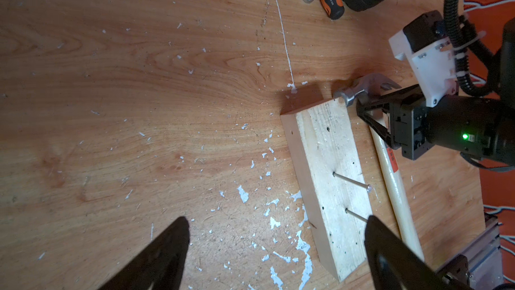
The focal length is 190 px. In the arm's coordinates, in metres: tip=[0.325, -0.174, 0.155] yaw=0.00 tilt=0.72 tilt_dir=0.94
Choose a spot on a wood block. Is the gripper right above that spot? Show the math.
Wood block: pixel (316, 126)
Where the gripper would land: (221, 176)
Offset right in the picture ≈ 0.102 m
Offset up in the picture ≈ 0.051 m
Picture right, in the arm's axes = (cos(yaw), sin(yaw)) = (cos(0.00), sin(0.00)) = (1.000, 0.000)
Picture up, in the arm's axes = (-sin(yaw), cos(yaw)) = (0.000, 1.000)
Move = offset right × picture right + offset up × picture up = 0.102 × (1.000, 0.000) + 0.051 × (0.000, 1.000) = (0.102, 0.051) m
Target = tip + move = (0.325, -0.174) + (0.102, 0.051) = (0.427, -0.123) m
Distance to move = √(0.102² + 0.051²) = 0.114 m
Lined up (within 0.02 m)? 0.114 ≥ 0.02, so no
